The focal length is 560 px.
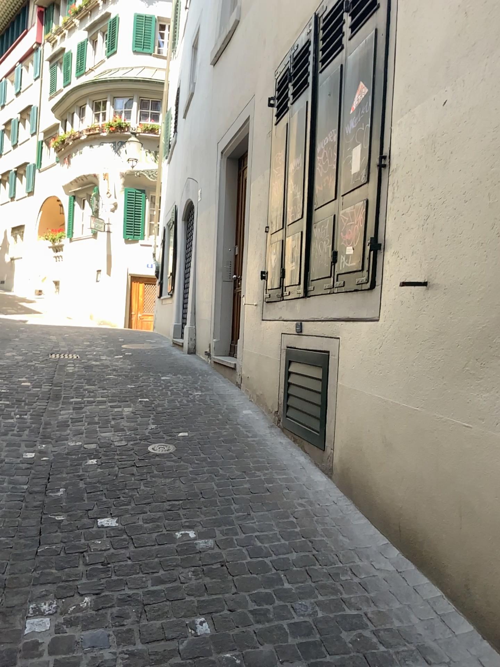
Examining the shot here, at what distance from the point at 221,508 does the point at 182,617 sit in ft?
3.03

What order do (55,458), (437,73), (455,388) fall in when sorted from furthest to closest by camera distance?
1. (55,458)
2. (437,73)
3. (455,388)

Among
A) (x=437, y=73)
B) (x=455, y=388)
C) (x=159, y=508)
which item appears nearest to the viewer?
(x=455, y=388)

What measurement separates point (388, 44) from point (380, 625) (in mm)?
2771

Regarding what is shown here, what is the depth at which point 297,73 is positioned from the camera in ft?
15.3

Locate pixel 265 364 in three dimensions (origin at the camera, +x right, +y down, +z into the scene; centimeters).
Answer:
(13, 29, 491)

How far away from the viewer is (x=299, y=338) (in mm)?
4090

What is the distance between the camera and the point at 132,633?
199 cm

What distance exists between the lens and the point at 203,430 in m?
4.28

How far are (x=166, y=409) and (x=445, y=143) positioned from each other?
325cm

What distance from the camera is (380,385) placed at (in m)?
2.84

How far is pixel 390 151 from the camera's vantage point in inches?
113

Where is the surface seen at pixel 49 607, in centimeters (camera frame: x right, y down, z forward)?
(-76, 104, 211)

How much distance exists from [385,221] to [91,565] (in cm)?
214

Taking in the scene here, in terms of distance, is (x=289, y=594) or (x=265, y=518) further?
(x=265, y=518)

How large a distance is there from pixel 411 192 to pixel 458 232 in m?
0.45

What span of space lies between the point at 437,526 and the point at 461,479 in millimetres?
277

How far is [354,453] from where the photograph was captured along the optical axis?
312cm

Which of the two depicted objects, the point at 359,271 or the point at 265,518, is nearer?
the point at 265,518

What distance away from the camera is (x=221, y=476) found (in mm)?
3410

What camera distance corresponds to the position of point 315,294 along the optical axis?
3.84m

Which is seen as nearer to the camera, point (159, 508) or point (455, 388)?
point (455, 388)

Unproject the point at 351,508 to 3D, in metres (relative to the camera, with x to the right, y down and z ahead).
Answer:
(0.55, 0.96, 3.04)
